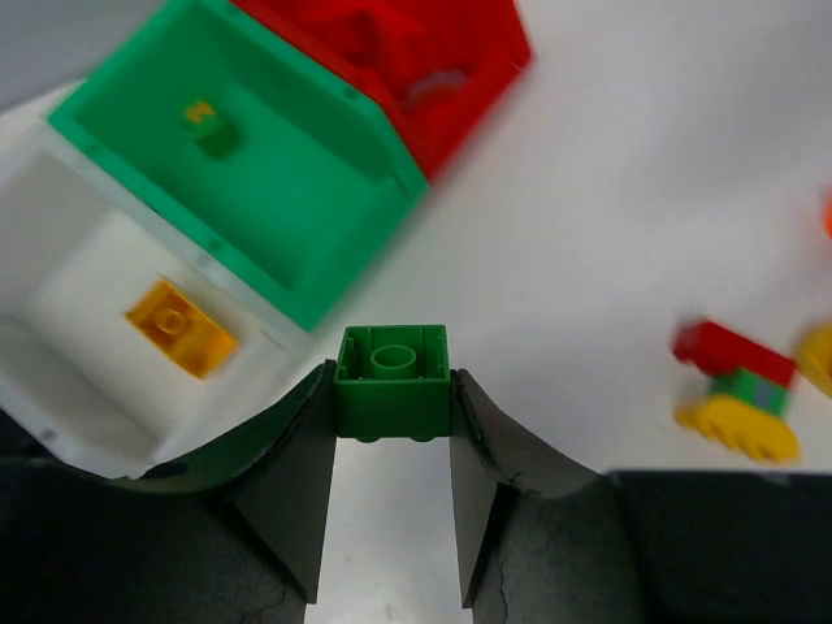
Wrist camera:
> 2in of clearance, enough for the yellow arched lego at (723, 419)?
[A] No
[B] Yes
[B] Yes
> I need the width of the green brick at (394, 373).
1.2in
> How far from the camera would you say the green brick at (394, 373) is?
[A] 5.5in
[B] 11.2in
[A] 5.5in
